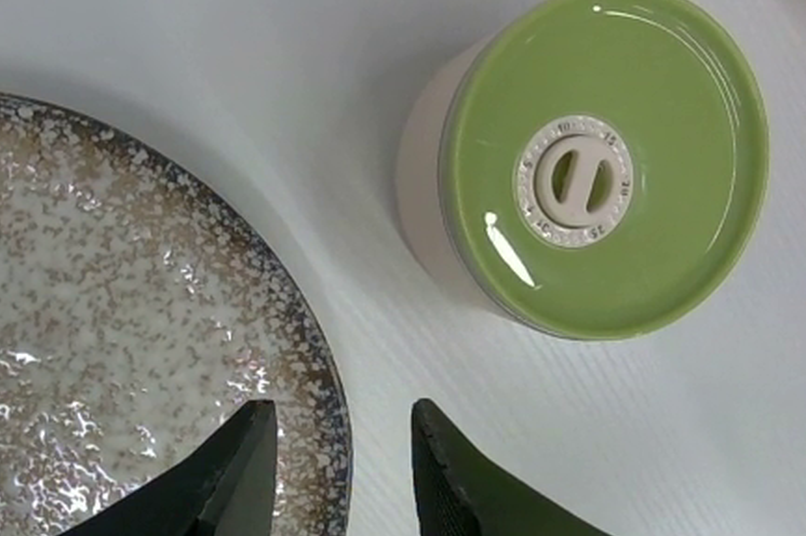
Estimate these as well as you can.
1. How far away along the pointing direction is the green lid from the gripper fingertips?
[1] 7.3 cm [2] 11.5 cm
[2] 11.5 cm
2. Should the TCP slide left or right to align with the green lid?
[1] left [2] right
[2] right
